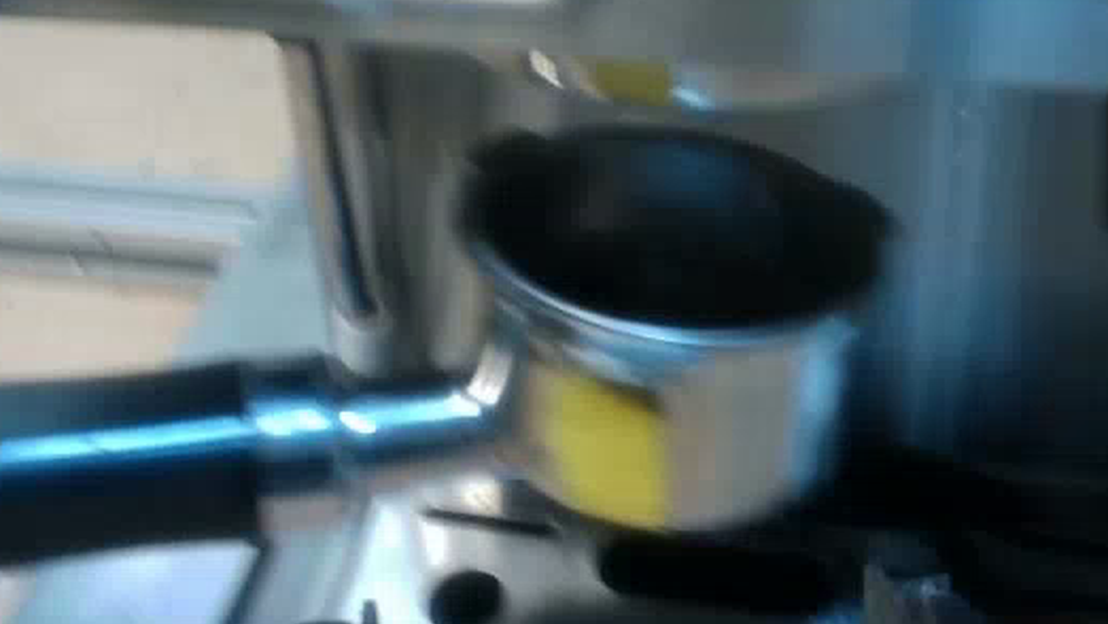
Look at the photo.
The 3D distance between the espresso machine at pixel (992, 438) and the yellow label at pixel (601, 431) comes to 15.1 centimetres.
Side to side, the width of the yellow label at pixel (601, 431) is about 2.0 centimetres.
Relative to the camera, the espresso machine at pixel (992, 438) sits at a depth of 31.8 centimetres.
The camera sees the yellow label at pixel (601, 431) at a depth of 20.2 centimetres.
